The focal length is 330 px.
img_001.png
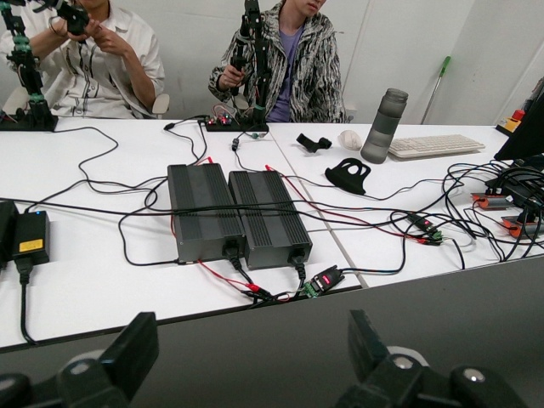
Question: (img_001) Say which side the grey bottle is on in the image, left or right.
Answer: Right.

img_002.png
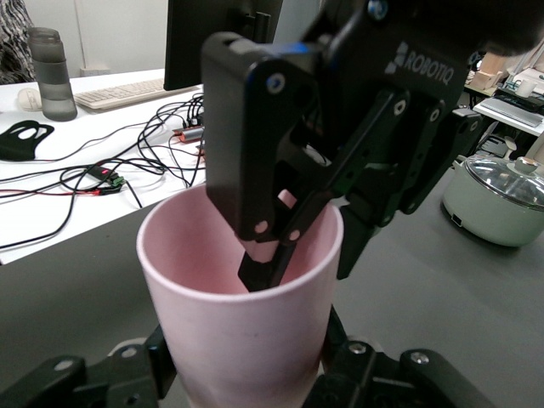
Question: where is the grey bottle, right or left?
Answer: Left.

